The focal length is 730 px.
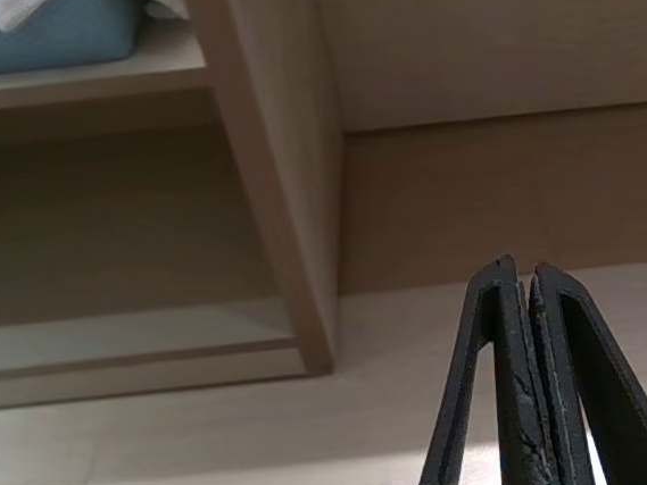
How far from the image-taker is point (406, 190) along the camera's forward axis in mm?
1172

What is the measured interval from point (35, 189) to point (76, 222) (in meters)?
0.123

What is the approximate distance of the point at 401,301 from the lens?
3.280 ft

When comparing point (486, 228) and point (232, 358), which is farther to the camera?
point (486, 228)

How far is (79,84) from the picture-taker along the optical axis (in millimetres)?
695

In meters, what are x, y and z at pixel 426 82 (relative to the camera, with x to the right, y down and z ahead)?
(0.174, -0.265, 1.234)

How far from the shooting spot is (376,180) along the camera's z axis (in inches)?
47.43

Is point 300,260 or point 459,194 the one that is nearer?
point 300,260

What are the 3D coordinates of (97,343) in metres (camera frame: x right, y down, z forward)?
(-0.267, 0.125, 0.949)

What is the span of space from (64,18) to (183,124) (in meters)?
0.595

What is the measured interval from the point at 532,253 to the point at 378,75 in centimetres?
43.0

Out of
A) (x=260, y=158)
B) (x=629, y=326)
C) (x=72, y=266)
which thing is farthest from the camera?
(x=72, y=266)

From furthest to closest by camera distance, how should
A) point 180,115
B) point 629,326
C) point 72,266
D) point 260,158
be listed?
point 180,115, point 72,266, point 629,326, point 260,158

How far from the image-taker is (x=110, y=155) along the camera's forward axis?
123.9 cm

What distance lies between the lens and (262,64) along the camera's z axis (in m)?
0.720

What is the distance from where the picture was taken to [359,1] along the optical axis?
1162 mm

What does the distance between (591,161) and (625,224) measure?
0.157 metres

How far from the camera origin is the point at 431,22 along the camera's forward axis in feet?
3.832

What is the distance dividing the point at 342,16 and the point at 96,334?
0.595 meters

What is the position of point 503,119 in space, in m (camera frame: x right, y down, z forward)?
(0.312, -0.214, 1.265)

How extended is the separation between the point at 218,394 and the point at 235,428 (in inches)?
2.40

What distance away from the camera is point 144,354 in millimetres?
921
